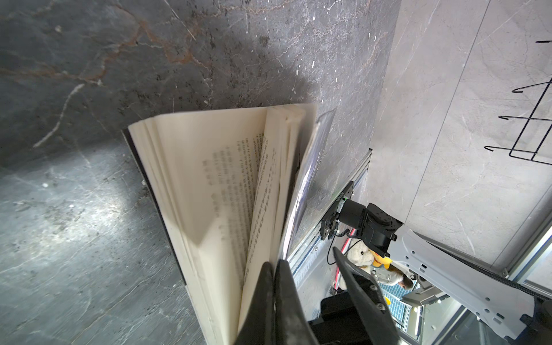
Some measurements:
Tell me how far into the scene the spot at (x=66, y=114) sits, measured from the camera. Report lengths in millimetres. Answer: That's 86 millimetres.
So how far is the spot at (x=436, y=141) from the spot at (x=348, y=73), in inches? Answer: It comes to 18.4 inches.
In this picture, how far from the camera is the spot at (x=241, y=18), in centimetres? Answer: Roughly 14.2 centimetres from the viewpoint.
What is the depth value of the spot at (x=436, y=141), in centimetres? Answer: It's roughly 60.5 centimetres from the lens.
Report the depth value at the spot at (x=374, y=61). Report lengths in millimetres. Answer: The depth is 445 millimetres.
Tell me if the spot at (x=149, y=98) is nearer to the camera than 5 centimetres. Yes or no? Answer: no
